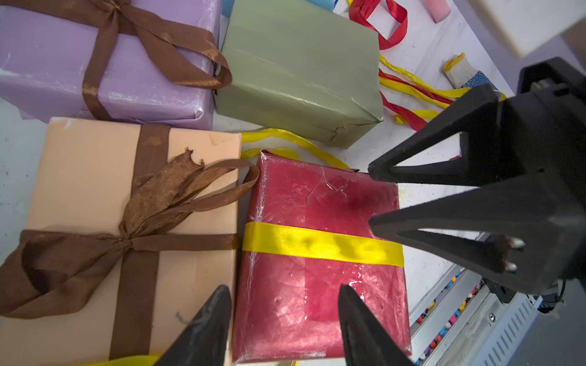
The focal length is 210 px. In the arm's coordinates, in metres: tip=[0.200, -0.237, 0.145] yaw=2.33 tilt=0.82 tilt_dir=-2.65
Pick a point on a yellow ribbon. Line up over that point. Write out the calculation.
Yellow ribbon: pixel (267, 238)
Spot straight below the gripper: (268, 281)
Error right in the picture ≈ -0.001 m
Error up in the picture ≈ 0.028 m
Picture right, in the arm's axes = (cos(yaw), sin(yaw)) = (cos(2.33), sin(2.33)) = (-0.688, 0.725)
Picture up, in the arm's axes = (-sin(yaw), cos(yaw)) = (-0.725, -0.688)
Move = error right × picture right + error up × picture up = -0.001 × (-0.688, 0.725) + 0.028 × (-0.725, -0.688) = (-0.020, -0.020) m
Goal = tip + move = (0.200, -0.237) + (-0.020, -0.020) = (0.180, -0.257) m
Distance to move = √((-0.020)² + (-0.020)²) = 0.028 m
Lined up before the move (within 0.02 m)? 0.028 ≥ 0.02, so no
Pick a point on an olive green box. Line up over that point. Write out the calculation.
Olive green box: pixel (302, 56)
Spot straight below the gripper: (268, 281)
Error right in the picture ≈ 0.030 m
Error up in the picture ≈ 0.197 m
Picture right, in the arm's axes = (cos(yaw), sin(yaw)) = (cos(2.33), sin(2.33)) = (-0.688, 0.725)
Picture up, in the arm's axes = (-sin(yaw), cos(yaw)) = (-0.725, -0.688)
Move = error right × picture right + error up × picture up = 0.030 × (-0.688, 0.725) + 0.197 × (-0.725, -0.688) = (-0.163, -0.114) m
Goal = tip + move = (0.200, -0.237) + (-0.163, -0.114) = (0.037, -0.351) m
Distance to move = √((-0.163)² + (-0.114)²) = 0.199 m
Lined up before the move (within 0.02 m)? 0.199 ≥ 0.02, so no
